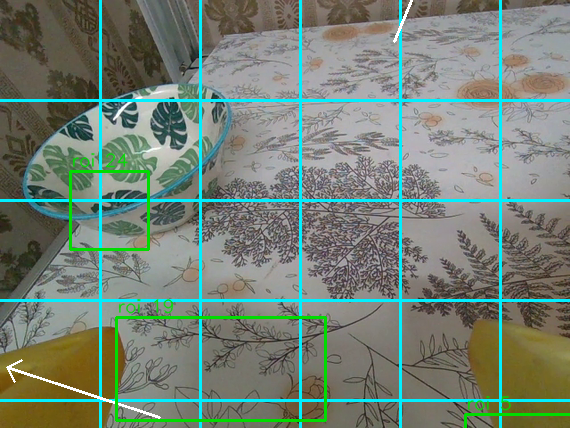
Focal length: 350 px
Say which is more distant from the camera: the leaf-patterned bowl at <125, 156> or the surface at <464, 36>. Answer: the surface at <464, 36>
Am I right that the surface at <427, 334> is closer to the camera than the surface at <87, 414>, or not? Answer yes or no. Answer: no
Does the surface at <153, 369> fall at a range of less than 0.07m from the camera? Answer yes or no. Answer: no
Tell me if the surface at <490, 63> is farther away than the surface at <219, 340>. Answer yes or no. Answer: yes
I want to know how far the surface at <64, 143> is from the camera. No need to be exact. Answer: roughly 0.22m
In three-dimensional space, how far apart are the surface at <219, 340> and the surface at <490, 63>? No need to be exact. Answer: roughly 0.30m
